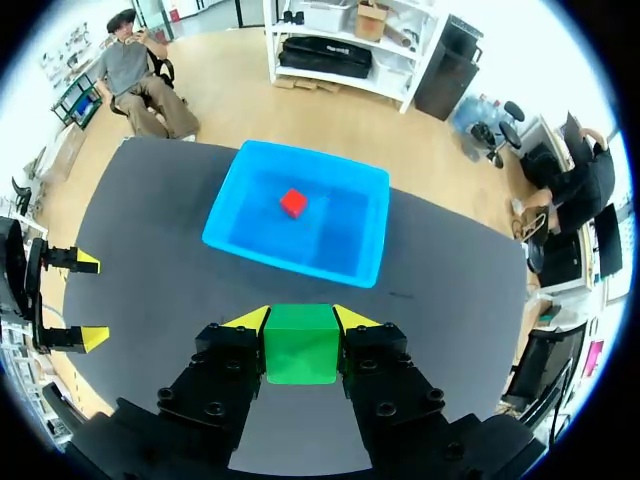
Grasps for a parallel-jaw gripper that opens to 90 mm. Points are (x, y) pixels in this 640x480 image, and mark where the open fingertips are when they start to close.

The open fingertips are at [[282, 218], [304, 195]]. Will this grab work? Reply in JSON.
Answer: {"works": true}

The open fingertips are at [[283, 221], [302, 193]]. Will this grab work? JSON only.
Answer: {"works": true}

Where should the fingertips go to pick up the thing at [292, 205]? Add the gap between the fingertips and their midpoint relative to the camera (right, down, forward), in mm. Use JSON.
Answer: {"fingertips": [[293, 187], [294, 229]], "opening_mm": 72, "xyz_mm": [-23, -40, 331]}

